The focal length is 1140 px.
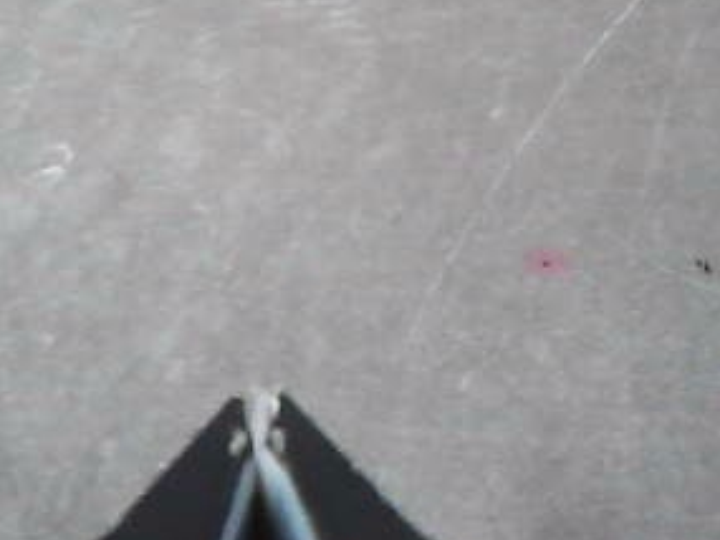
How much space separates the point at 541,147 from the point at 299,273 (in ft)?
0.264

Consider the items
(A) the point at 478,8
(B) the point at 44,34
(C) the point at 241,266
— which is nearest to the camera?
(C) the point at 241,266

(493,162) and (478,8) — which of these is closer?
(493,162)

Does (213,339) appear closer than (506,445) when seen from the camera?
No

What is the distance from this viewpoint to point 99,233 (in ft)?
1.064

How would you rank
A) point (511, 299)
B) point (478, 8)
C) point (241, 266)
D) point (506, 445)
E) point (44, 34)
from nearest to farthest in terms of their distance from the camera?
point (506, 445) → point (511, 299) → point (241, 266) → point (478, 8) → point (44, 34)

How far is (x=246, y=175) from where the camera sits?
0.336 m

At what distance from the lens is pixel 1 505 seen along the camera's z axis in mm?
256

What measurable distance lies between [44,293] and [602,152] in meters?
0.159

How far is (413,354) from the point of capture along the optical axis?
27.5cm

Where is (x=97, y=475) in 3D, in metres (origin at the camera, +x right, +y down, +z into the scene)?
(-0.060, 0.047, 0.259)

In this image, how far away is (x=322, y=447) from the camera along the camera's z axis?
0.380 ft

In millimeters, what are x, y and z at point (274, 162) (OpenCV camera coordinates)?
(-26, -32, 338)

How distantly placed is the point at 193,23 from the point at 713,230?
20.5cm

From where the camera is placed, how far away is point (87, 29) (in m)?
0.417

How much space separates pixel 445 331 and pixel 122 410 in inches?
3.16

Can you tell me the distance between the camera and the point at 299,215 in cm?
31.8

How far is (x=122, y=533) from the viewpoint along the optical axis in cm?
9.4

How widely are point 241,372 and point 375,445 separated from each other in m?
0.041

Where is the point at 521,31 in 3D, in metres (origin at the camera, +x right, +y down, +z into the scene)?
(0.053, -0.078, 0.373)

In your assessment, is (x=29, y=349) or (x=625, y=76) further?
(x=625, y=76)

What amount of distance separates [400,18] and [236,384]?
16.8cm

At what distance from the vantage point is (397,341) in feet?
0.912
